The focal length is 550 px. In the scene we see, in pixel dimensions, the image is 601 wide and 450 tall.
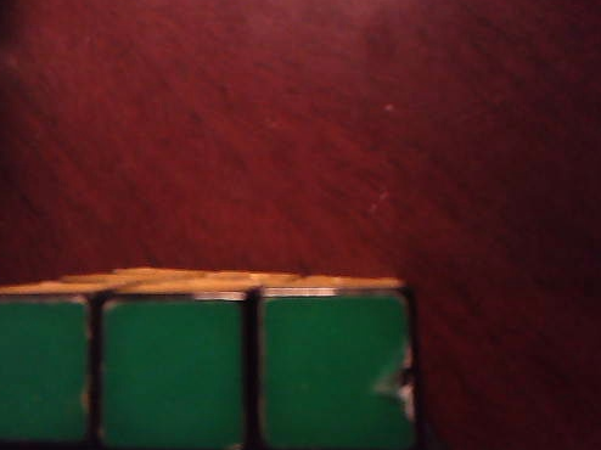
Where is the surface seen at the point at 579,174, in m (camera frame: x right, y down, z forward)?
(0.057, -0.010, 0.116)

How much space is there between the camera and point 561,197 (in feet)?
0.381

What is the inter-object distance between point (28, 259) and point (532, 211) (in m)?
0.119

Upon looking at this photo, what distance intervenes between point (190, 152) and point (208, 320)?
0.072m

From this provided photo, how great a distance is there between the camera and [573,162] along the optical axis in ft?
0.380

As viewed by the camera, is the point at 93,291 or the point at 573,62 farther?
the point at 573,62

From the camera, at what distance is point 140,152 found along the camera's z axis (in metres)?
0.134

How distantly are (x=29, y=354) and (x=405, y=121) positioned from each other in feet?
0.286

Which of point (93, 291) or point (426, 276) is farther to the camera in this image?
point (426, 276)

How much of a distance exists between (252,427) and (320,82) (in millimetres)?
83

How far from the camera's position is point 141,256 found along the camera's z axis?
13.2 centimetres

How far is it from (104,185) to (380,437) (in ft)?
0.318

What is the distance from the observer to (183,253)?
0.428ft

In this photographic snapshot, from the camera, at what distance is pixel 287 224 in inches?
4.97

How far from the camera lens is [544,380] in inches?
4.53

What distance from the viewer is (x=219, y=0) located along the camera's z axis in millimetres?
132

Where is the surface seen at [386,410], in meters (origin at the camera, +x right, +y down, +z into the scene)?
(0.010, 0.021, 0.065)

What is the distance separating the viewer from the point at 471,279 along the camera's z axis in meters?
0.119

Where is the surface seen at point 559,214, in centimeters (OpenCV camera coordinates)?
(5.3, -0.2, 11.6)

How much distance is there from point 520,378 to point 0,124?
0.138 meters

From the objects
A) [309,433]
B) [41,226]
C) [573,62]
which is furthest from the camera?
[41,226]

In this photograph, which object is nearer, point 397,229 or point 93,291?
point 93,291

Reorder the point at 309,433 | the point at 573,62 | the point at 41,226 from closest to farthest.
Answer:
the point at 309,433 → the point at 573,62 → the point at 41,226
